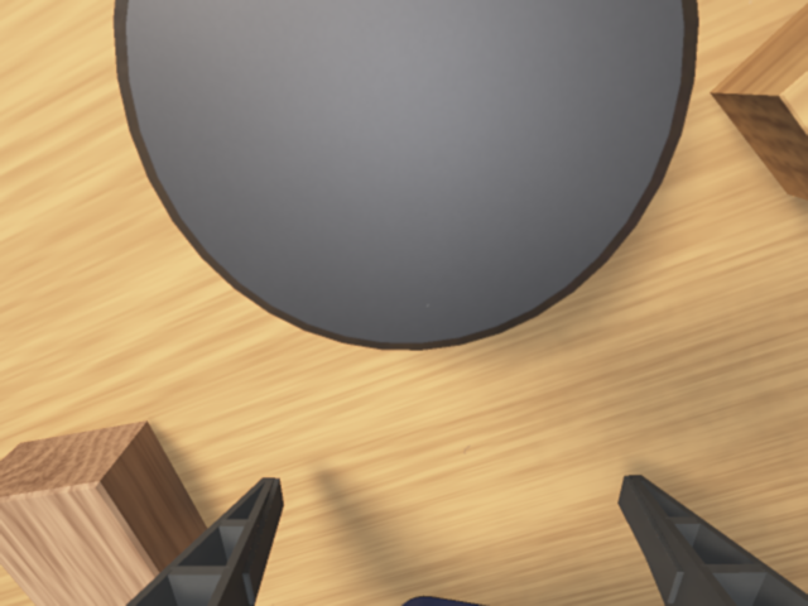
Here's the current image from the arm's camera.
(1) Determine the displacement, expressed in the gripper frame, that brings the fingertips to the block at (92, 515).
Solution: Reaching the block at (92, 515) means the fingers travel 90 millimetres to the left, 2 millimetres down and 7 millimetres back.
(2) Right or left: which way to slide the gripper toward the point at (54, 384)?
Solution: The point at (54, 384) is positioned to the gripper's left.
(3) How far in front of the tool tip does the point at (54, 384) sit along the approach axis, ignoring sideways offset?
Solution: Depth-wise, along the approach, the point at (54, 384) lies in front of the fingers by 18 millimetres.
